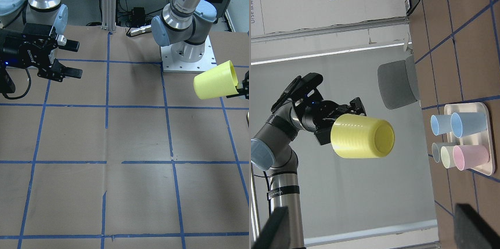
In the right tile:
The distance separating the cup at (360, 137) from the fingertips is 13.3 inches.
